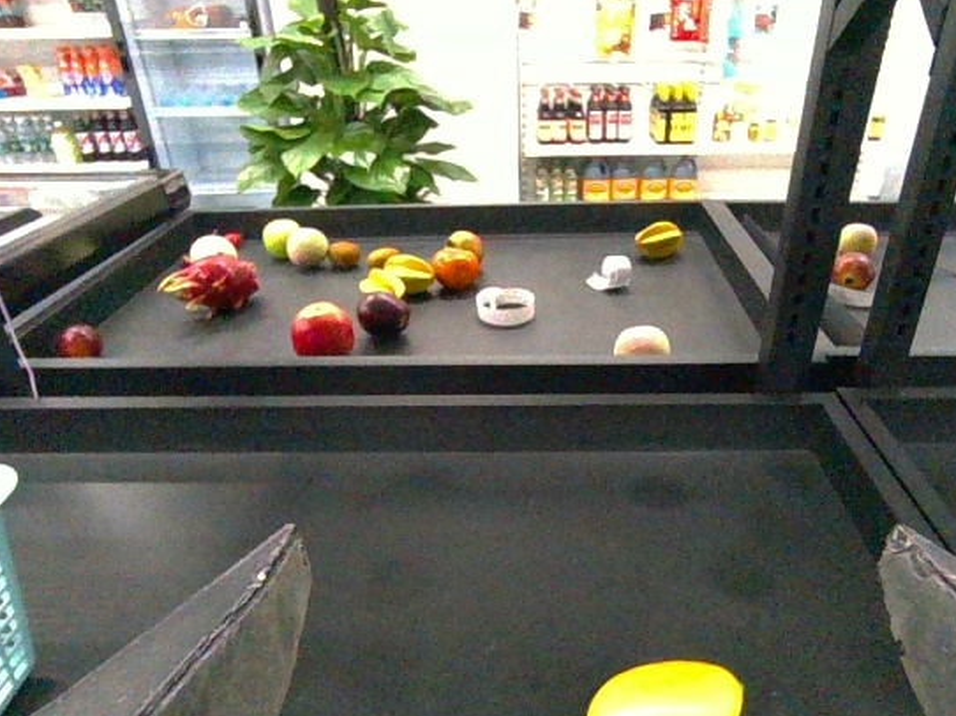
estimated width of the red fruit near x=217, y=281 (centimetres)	9.9
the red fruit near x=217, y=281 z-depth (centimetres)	126.2
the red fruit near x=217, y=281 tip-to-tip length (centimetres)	14.5
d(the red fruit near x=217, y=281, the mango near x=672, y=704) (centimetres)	107.9
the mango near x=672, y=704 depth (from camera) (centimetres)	52.7
